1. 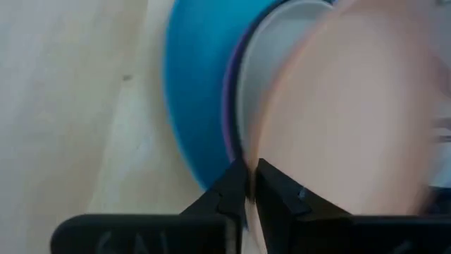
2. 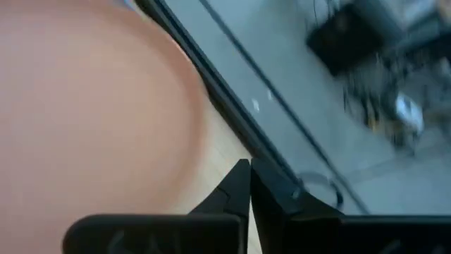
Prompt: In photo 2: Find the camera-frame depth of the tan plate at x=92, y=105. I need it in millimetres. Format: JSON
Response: {"result_mm": 184}

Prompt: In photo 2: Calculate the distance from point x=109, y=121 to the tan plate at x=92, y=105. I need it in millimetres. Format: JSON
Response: {"result_mm": 18}

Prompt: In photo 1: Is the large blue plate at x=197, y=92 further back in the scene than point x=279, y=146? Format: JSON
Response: {"result": true}

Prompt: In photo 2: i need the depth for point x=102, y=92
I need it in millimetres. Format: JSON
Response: {"result_mm": 192}

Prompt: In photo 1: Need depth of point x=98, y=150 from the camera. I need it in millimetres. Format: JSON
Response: {"result_mm": 142}

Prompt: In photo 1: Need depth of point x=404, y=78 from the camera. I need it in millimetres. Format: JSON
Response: {"result_mm": 148}

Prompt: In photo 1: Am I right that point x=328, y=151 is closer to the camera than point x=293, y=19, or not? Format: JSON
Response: {"result": true}

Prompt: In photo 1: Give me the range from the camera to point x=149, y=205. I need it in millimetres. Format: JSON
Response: {"result_mm": 152}

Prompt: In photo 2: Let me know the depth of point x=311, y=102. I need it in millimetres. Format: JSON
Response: {"result_mm": 1793}

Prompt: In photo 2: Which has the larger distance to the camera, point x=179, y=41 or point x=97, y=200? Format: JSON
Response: {"result": "point x=179, y=41"}

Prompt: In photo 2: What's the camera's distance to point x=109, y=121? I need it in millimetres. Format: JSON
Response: {"result_mm": 184}

